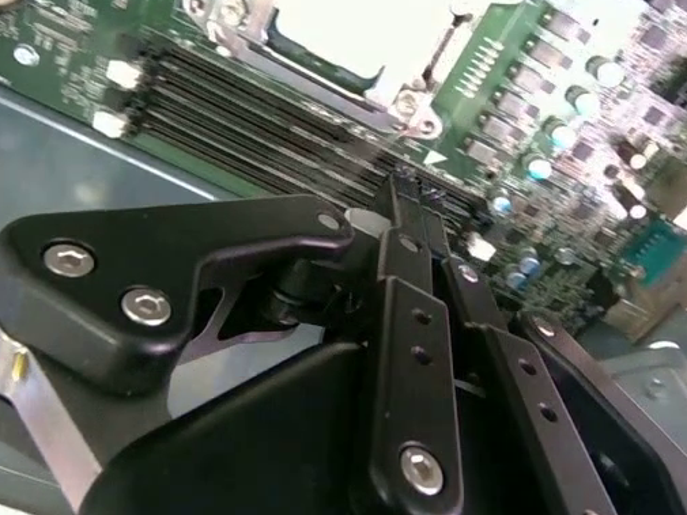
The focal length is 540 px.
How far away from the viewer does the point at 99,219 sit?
0.274 feet

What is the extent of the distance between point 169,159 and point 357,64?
0.086 metres

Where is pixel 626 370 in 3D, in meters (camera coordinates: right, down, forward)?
(0.102, 0.041, 0.191)

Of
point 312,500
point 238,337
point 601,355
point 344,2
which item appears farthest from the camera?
point 601,355

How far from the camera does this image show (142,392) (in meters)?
0.073

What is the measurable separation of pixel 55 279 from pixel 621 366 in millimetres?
189

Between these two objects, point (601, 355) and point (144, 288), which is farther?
point (601, 355)

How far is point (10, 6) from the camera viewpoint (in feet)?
0.623

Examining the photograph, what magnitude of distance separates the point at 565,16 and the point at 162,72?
0.472 feet

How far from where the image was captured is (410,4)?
0.177m

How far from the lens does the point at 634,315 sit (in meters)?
0.213

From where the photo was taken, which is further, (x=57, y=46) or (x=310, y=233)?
(x=57, y=46)

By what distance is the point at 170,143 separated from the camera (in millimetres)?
214

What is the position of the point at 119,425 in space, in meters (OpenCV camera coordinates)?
(-0.028, 0.021, 0.068)

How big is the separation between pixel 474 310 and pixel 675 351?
130 millimetres

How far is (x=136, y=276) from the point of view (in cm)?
7.6

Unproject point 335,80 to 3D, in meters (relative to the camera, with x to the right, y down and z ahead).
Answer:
(-0.003, -0.065, 0.196)

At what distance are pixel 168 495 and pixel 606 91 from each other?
7.78 inches

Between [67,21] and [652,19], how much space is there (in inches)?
8.17

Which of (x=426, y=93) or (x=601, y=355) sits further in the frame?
(x=601, y=355)

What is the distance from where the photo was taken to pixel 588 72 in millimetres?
190

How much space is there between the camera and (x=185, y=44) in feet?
0.646

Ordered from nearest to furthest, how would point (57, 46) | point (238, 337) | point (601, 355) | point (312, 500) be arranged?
point (312, 500) < point (238, 337) < point (57, 46) < point (601, 355)
